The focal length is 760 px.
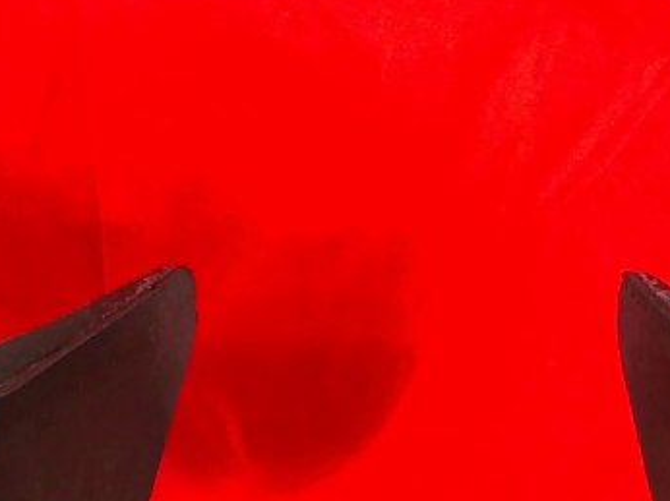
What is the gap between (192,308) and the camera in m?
0.159

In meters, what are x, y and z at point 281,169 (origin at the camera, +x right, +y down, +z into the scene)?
(-0.015, -0.023, 0.221)

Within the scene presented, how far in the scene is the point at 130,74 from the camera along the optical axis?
20.6 centimetres

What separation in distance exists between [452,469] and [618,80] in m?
0.142

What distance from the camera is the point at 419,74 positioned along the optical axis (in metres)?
0.221

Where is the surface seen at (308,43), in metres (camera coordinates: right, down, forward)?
(-0.007, -0.058, 0.212)

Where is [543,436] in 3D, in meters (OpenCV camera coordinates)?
(0.074, 0.066, 0.267)

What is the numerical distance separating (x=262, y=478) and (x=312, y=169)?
0.330 feet

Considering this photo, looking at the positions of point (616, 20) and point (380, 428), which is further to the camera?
point (380, 428)

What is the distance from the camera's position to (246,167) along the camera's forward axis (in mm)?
219

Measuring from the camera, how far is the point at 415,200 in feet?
0.760

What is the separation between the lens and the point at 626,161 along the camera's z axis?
0.243 meters

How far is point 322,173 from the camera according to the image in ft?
0.734

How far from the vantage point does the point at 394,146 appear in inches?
8.87

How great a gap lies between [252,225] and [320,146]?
0.099 feet

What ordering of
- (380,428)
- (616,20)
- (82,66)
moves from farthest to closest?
(380,428) → (616,20) → (82,66)

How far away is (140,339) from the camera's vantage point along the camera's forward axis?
0.130m

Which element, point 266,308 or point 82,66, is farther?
point 266,308

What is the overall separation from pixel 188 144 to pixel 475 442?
0.138 metres

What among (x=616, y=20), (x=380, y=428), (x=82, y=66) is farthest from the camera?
(x=380, y=428)

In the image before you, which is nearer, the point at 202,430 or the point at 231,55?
the point at 231,55

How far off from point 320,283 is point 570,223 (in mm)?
85

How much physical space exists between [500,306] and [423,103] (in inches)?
2.88
